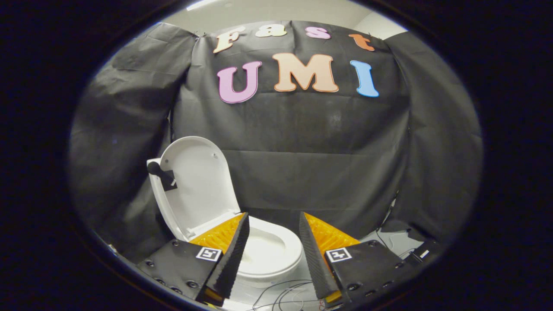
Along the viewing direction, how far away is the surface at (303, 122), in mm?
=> 665 millimetres, roughly.
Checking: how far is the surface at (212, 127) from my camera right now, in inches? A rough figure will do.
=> I'd say 30 inches.
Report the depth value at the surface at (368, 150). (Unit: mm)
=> The depth is 650 millimetres.
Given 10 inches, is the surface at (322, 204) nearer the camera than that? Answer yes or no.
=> no
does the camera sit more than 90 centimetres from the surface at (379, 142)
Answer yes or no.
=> no
